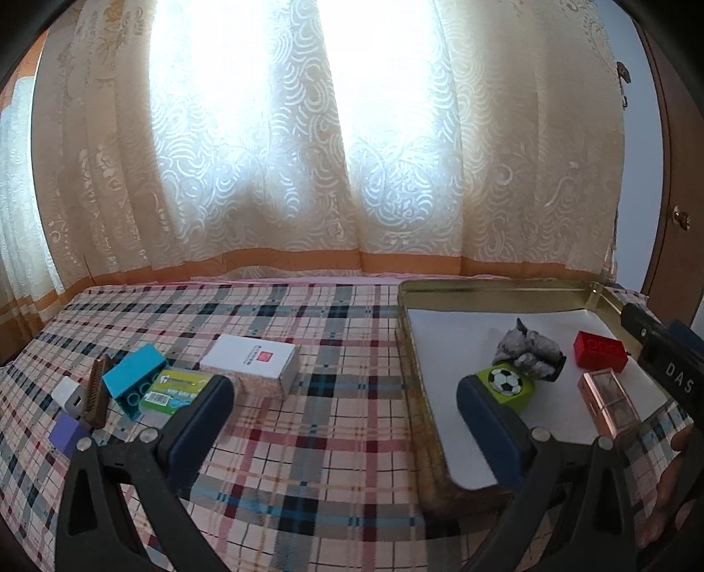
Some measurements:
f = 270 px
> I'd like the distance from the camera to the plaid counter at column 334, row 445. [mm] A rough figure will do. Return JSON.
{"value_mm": 163}
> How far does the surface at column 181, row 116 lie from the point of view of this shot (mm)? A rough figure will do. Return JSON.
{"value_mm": 248}
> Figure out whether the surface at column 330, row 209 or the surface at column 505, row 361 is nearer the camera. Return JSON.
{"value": "surface at column 505, row 361"}
